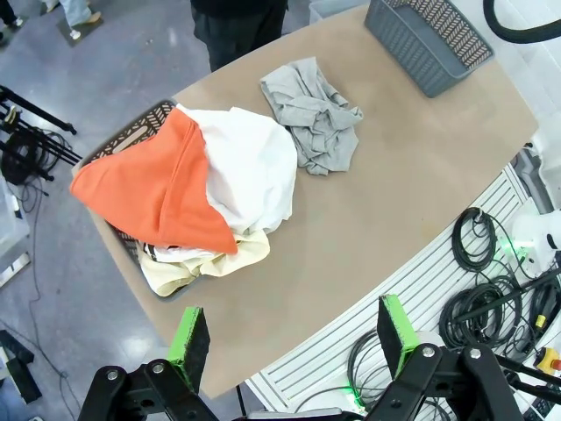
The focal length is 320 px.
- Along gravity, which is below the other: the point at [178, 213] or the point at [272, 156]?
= point at [272, 156]
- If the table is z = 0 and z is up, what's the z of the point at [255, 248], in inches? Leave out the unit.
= 5.5
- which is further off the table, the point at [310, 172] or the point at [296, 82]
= point at [296, 82]
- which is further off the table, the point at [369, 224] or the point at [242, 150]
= point at [242, 150]
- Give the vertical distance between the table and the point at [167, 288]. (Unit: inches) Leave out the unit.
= 5.5
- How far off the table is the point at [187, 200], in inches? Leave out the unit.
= 7.5
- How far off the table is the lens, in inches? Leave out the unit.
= 24.7
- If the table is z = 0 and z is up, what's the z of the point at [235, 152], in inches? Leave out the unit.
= 5.9
